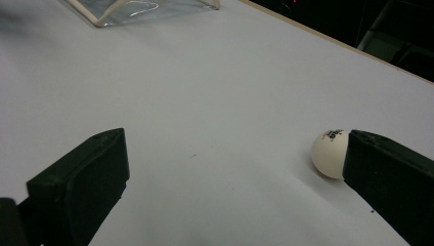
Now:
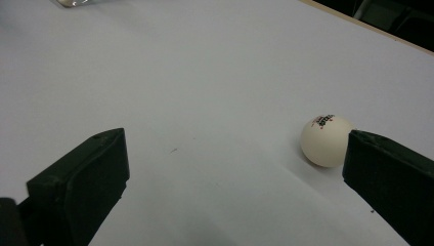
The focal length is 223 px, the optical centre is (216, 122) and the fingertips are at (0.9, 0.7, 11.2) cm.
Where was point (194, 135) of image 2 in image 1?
[212, 144]
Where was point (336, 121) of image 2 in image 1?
[345, 134]
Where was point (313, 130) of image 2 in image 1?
[324, 143]
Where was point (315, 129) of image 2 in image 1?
[326, 142]
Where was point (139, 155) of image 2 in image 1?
[160, 158]
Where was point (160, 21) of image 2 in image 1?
[180, 43]
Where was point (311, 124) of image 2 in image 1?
[322, 137]
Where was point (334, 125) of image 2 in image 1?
[343, 138]
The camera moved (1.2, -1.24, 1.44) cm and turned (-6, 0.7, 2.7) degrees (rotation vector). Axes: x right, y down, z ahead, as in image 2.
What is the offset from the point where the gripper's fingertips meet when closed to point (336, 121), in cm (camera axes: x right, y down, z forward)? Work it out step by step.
Match in image 1: (345, 134)
Lens distortion: small
Corrected for the turn = (345, 134) rotated by (6, -0.7, -2.7) degrees = (341, 105)
Shift in y = 105 − 121 = -16 px
Pixels from centre = 105 − 122 = -17 px
Depth = (focal length × move down − pixels from centre × move ahead) / shift = (223 × (-1.24) − (-17) × 1.44) / (-16) = (-276.52 − (-24.48)) / (-16) = -252.04 / (-16) = 15.8 cm
Right of the camera = (x − centre x) × depth / focal length = (336 − 216) × 15.8 / 223 = 8.5 cm
Down from the camera = (y − centre y) × depth / focal length = (121 − 122) × 15.8 / 223 = -0.1 cm
Offset = (right, down, depth) − fingertips = (8.5, -0.1, 15.8) − (0.9, 0.7, 11.2) = (7.6, -0.8, 4.6) cm
Between the fingers? no
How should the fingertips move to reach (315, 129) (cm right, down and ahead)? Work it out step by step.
Match in image 1: (326, 142)
Lens distortion: small
Corrected for the turn = (326, 142) rotated by (6, -0.7, -2.7) degrees = (323, 113)
Shift in y = 113 − 129 = -16 px
Pixels from centre = 113 − 122 = -9 px
Depth = (focal length × move down − pixels from centre × move ahead) / shift = (223 × (-1.24) − (-9) × 1.44) / (-16) = (-276.52 − (-12.96)) / (-16) = -263.56 / (-16) = 16.5 cm
Right of the camera = (x − centre x) × depth / focal length = (315 − 216) × 16.5 / 223 = 7.3 cm
Down from the camera = (y − centre y) × depth / focal length = (129 − 122) × 16.5 / 223 = 0.5 cm
Offset = (right, down, depth) − fingertips = (7.3, 0.5, 16.5) − (0.9, 0.7, 11.2) = (6.4, -0.2, 5.3) cm
Between the fingers? no
